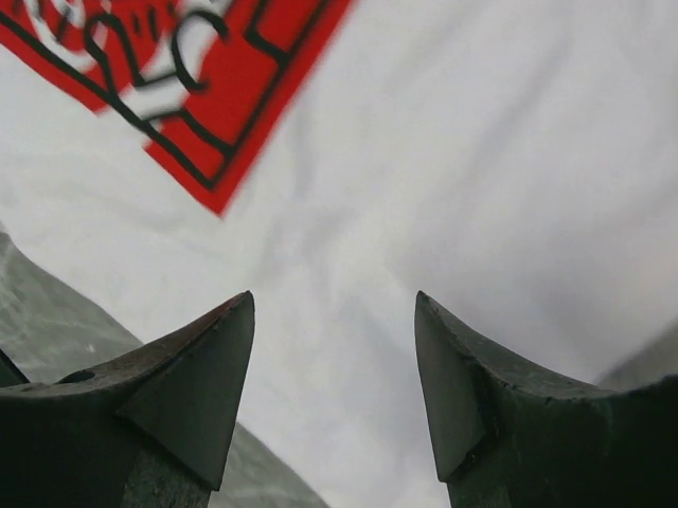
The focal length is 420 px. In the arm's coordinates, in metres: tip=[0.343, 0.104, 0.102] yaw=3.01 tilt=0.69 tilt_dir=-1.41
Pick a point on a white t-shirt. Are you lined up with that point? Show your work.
White t-shirt: pixel (474, 153)
Spot straight below the gripper: (375, 251)
Offset right in the picture ≈ 0.050 m
Offset up in the picture ≈ 0.052 m
Picture right, in the arm's axes = (cos(yaw), sin(yaw)) = (cos(3.01), sin(3.01)) = (-0.991, 0.131)
Picture up, in the arm's axes = (-sin(yaw), cos(yaw)) = (-0.131, -0.991)
Move = offset right × picture right + offset up × picture up = 0.050 × (-0.991, 0.131) + 0.052 × (-0.131, -0.991) = (-0.056, -0.045) m
New position = tip + move = (0.343, 0.104) + (-0.056, -0.045) = (0.287, 0.059) m
Length of the move = √((-0.056)² + (-0.045)²) = 0.072 m
Lined up (within 0.02 m)? 0.072 ≥ 0.02, so no
